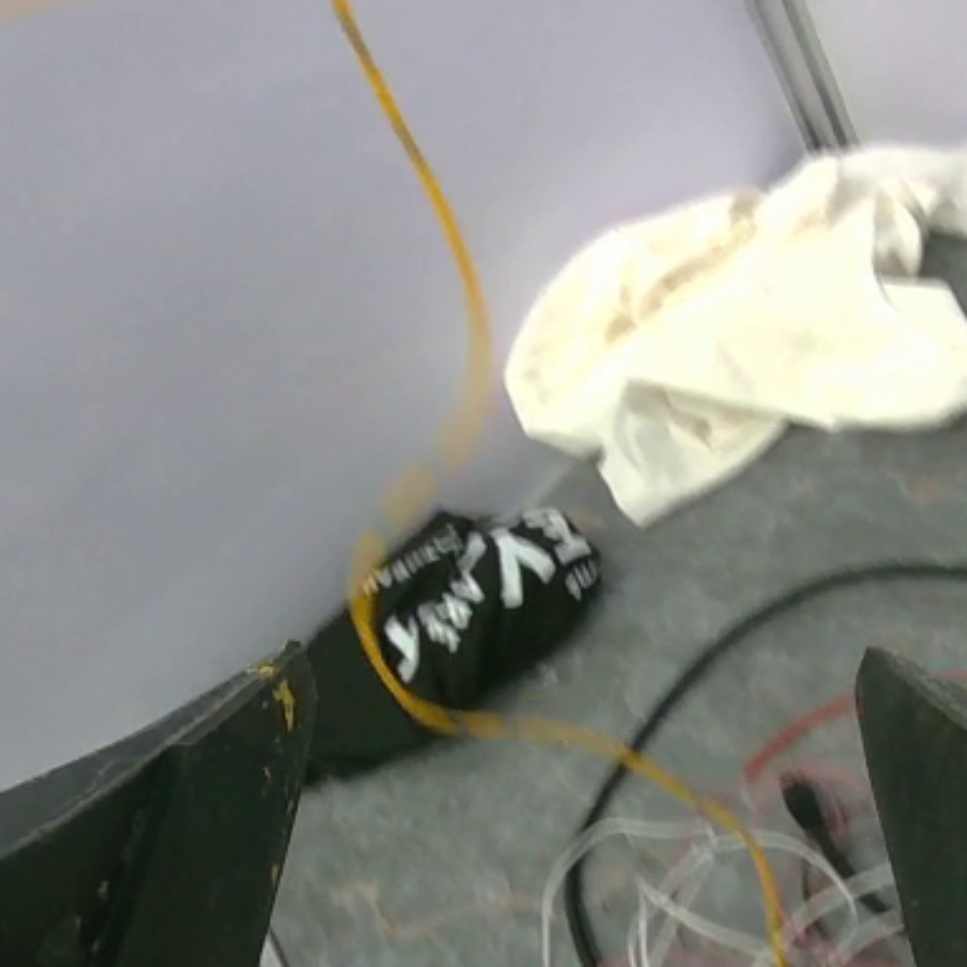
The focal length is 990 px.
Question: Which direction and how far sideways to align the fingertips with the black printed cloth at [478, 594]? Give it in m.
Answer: 0.068 m to the left

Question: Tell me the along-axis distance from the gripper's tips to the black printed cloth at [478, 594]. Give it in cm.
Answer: 27.8 cm

